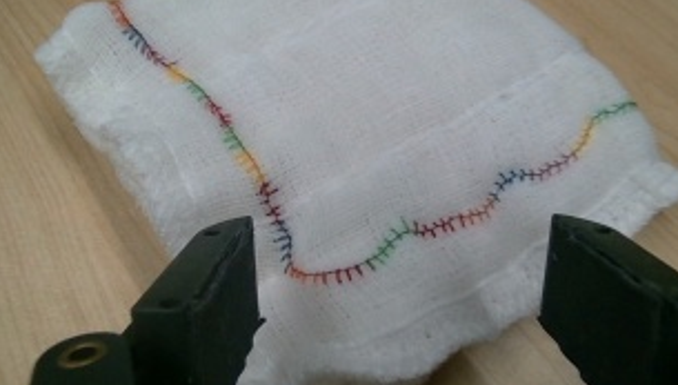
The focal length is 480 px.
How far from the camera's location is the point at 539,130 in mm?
135

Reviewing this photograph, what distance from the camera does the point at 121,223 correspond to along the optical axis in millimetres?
143

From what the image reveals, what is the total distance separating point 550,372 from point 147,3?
157mm

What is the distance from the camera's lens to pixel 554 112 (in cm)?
13.8

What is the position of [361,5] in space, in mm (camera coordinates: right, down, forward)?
(7, -58, 152)

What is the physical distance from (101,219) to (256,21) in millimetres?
75

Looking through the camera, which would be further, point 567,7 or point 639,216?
point 567,7

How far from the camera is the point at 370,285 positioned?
4.83 inches

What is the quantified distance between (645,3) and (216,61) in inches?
6.73

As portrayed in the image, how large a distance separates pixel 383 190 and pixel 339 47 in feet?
0.153

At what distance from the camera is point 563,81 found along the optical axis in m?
0.142

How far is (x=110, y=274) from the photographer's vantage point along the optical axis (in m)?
0.135

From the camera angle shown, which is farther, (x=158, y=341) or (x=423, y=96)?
(x=423, y=96)

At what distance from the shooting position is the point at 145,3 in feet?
0.498

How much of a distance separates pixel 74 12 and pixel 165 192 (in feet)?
0.207

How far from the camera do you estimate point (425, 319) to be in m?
0.124

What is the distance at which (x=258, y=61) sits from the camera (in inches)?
5.60

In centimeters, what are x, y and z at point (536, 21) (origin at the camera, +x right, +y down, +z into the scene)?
(6.3, -5.4, 15.3)

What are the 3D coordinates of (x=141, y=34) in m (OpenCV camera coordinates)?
(-0.058, -0.046, 0.147)

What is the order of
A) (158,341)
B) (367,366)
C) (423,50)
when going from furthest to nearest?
(423,50) → (367,366) → (158,341)

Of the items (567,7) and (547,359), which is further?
(567,7)

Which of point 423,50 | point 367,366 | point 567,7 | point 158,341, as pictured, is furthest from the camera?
point 567,7

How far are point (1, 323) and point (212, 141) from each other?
7.3cm
